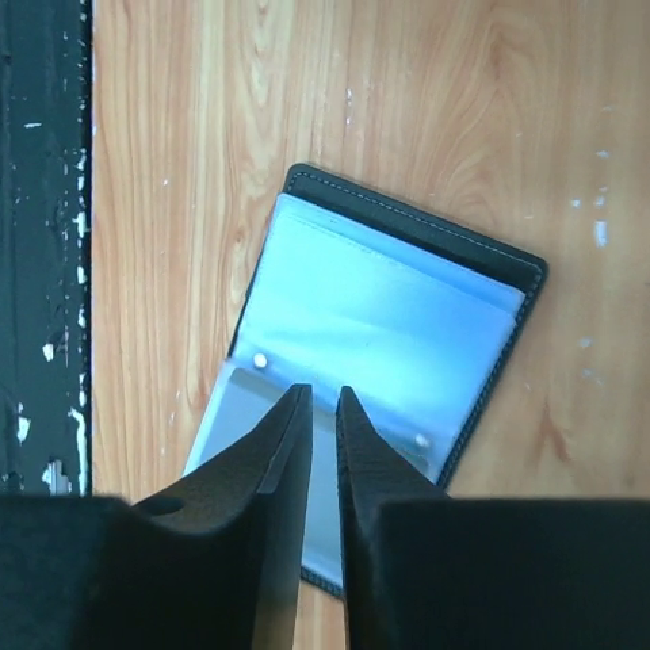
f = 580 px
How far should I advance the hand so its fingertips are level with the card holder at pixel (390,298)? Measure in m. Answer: 0.063
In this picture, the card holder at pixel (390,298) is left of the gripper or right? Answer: right
